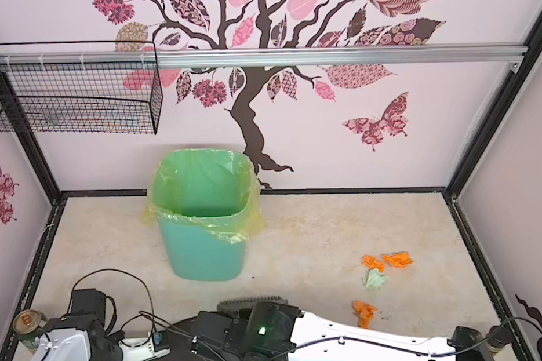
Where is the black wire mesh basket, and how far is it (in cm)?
(33, 86), 95.4 cm
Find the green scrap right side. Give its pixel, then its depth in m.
(375, 279), 1.032 m
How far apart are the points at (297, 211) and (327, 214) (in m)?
0.087
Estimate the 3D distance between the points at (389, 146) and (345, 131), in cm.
14.4
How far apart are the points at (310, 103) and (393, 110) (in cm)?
22.0
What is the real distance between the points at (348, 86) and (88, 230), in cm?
77.5
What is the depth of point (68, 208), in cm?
120.7
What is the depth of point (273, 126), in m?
1.130
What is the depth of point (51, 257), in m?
1.094
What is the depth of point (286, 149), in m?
1.188
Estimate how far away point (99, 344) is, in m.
0.674
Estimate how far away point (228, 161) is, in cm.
96.3
